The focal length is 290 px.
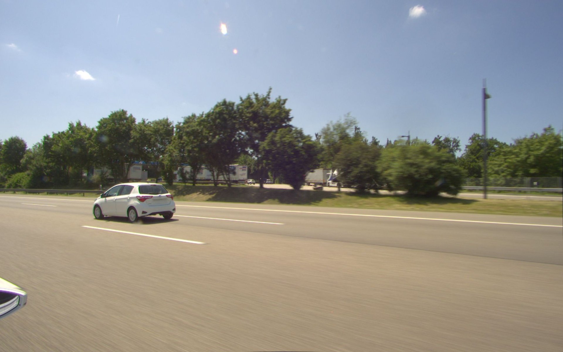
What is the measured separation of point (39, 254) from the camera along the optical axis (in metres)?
6.10

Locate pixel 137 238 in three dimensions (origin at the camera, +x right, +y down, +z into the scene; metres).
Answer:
(-3.88, 1.47, 7.73)

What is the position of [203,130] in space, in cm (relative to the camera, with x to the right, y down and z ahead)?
(-923, -574, 3403)

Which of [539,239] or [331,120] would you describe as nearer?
[539,239]

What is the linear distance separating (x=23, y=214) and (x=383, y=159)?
23.0 meters

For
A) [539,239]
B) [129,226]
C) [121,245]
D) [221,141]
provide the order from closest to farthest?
1. [121,245]
2. [539,239]
3. [129,226]
4. [221,141]

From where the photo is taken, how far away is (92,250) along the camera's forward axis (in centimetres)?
650

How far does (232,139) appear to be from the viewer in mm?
30576

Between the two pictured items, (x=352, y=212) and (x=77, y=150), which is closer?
(x=352, y=212)

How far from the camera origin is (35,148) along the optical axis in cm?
5898

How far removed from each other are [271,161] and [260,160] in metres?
2.30

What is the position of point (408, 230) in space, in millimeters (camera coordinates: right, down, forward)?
(3945, 1470, 8937)

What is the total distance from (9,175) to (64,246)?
246 feet

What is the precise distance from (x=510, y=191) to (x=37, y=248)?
4540cm

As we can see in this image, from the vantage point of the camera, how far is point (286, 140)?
24890 mm

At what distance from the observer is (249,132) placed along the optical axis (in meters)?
30.2

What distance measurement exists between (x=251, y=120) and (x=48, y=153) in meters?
43.2

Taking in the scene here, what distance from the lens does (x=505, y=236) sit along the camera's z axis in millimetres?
7867

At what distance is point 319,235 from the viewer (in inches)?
316

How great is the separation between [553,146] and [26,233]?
46.4 m

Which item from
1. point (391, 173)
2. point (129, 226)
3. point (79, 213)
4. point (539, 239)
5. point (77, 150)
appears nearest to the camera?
point (539, 239)

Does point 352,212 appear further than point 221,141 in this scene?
No

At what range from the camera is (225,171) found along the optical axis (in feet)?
103
